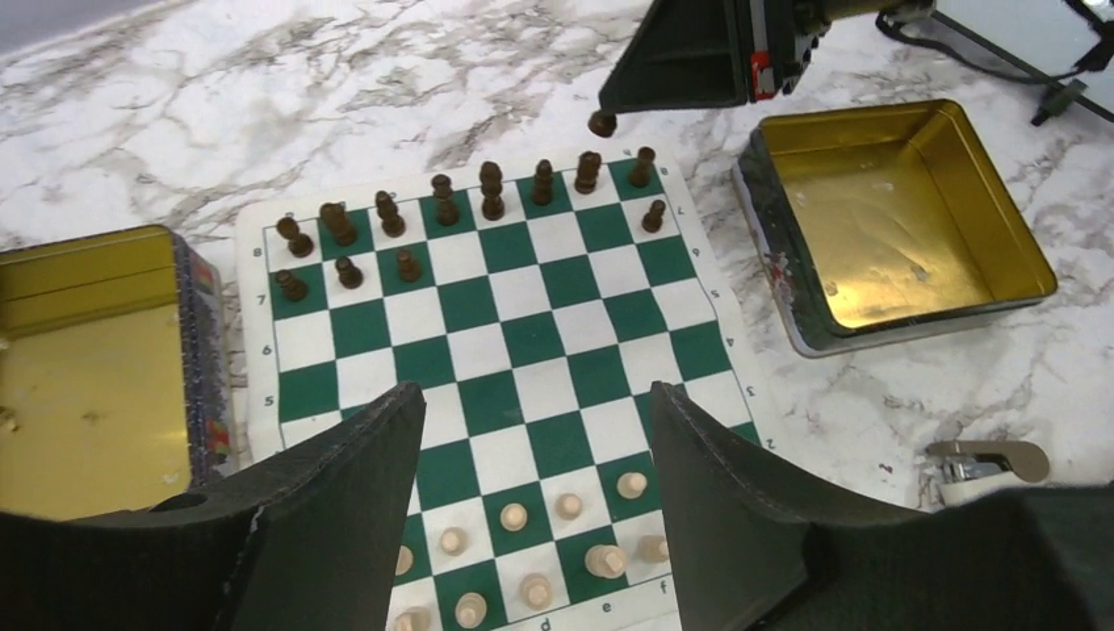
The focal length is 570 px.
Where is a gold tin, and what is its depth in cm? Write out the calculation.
Location: (899, 249)
Endpoints: (765, 260), (997, 174)
Size in pixels = √((997 − 765)² + (260 − 174)²) = 247 px
Real size ≈ 18.9 cm
Distance = focal length × real size ÷ size in pixels = 570 × 18.9 ÷ 247 = 43.6 cm
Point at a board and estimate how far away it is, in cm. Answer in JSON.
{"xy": [566, 308], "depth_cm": 40.1}
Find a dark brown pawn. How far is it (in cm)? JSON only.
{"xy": [300, 243], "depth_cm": 39.3}
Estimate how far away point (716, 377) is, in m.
0.39
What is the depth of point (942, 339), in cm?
41.9
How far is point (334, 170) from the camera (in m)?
0.43
